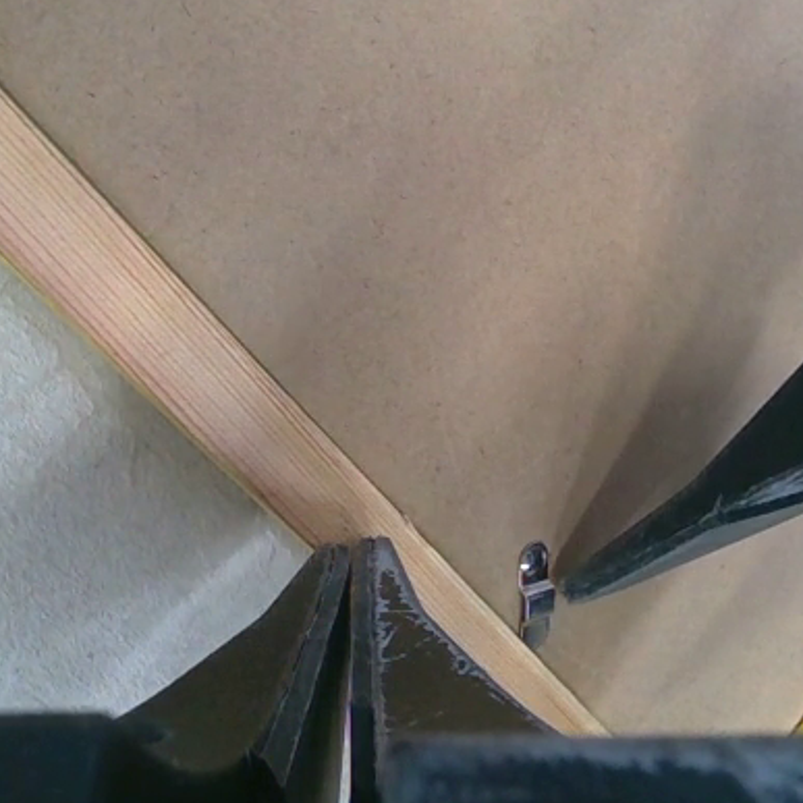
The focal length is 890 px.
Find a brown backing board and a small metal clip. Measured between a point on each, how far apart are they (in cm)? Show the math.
Brown backing board: at (528, 154), depth ~ 16.1 cm
Small metal clip: at (534, 559), depth ~ 18.4 cm
Gap across the image ~ 7.7 cm
Depth gap = 18.4 - 16.1 = 2.3 cm
Total distance = sqrt(gap across the image**2 + depth gap**2) = sqrt(7.7**2 + 2.3**2) = 8.0 cm
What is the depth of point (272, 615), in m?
0.106
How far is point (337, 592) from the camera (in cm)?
11.6
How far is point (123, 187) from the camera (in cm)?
12.8
